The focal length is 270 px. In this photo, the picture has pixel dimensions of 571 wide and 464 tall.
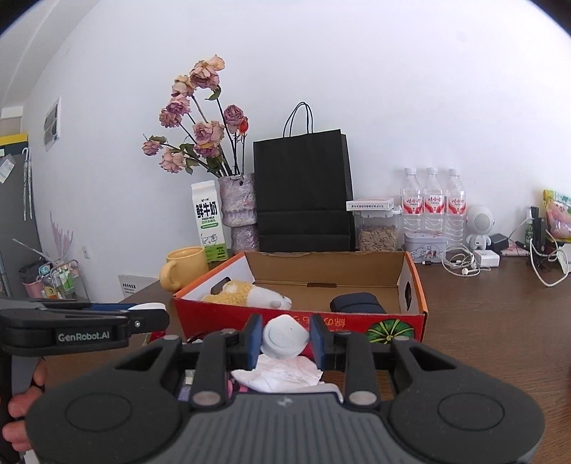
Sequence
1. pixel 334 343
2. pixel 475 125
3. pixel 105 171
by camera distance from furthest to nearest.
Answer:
pixel 105 171
pixel 475 125
pixel 334 343

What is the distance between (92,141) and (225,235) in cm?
107.5

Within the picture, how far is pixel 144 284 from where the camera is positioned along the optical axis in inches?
46.72

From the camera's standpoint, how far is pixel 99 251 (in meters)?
1.291

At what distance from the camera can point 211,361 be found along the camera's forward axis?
0.238 ft

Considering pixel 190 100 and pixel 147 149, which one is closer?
pixel 147 149

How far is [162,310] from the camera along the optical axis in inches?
8.06

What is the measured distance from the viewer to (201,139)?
0.608m

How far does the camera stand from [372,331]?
0.267 metres

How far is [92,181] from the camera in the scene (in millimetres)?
1153

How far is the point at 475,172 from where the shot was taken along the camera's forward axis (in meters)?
0.572

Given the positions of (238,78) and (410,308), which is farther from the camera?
(238,78)

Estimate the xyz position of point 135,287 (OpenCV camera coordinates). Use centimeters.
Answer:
(-78.5, 15.7, 122.7)

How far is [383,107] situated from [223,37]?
626mm

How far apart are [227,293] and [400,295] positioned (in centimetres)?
28.0

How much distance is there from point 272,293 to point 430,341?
24.0cm

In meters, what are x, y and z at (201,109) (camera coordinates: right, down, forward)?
(-0.302, -0.526, 0.806)

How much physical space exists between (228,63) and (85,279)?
1.632 metres

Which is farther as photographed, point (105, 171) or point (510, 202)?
point (105, 171)

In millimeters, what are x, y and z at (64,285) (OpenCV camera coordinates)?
(-1416, 174, 1253)

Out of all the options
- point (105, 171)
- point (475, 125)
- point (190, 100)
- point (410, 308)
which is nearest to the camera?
point (410, 308)

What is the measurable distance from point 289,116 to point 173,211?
58.1 cm

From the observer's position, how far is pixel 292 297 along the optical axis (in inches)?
19.24
